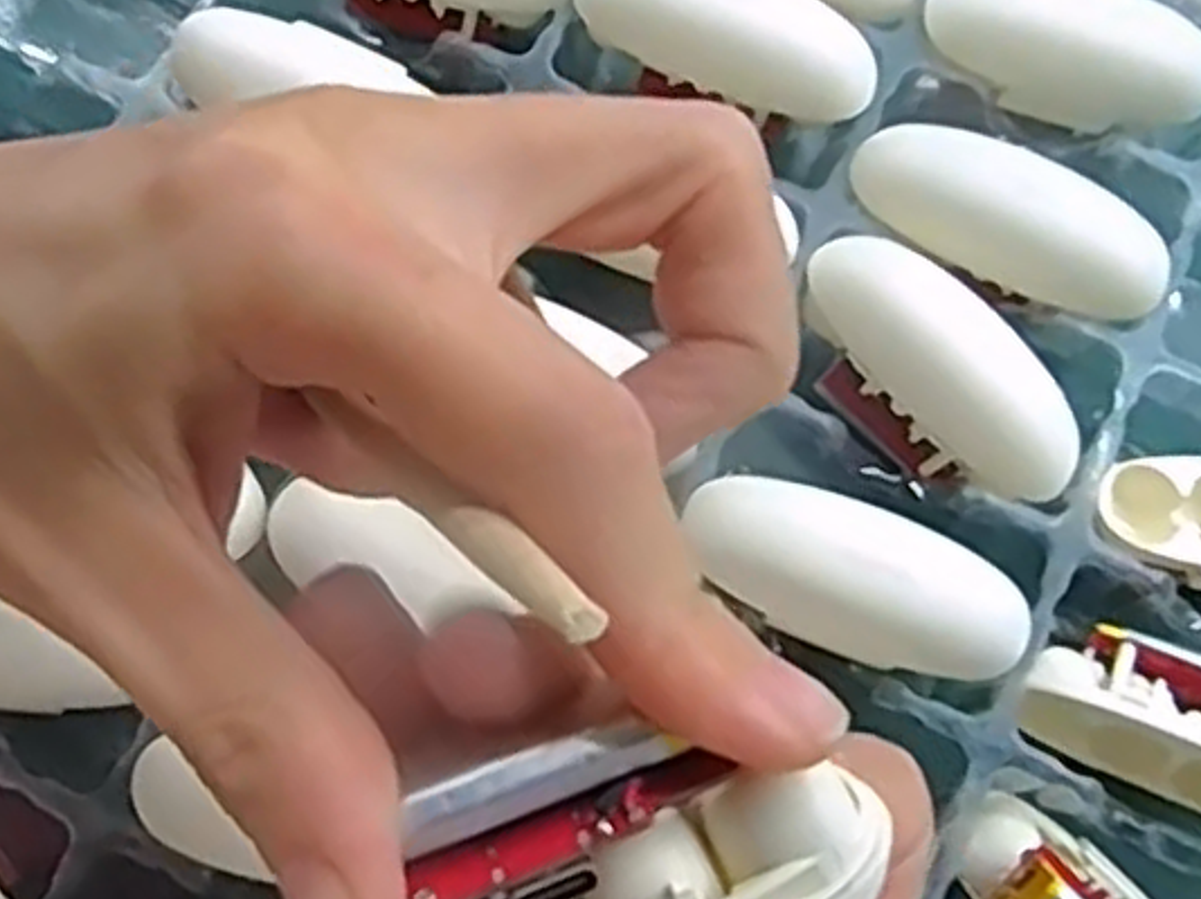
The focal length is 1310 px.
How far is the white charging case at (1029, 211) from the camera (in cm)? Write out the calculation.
Endpoints: (854, 152), (1168, 292)
True size ~ 7.2 cm
Apparent size = sqrt((1168 - 854)**2 + (292 - 152)**2) = 344 px
Distance = focal length * true size / apparent size = 1310 * 7.2 / 344 = 27.4 cm
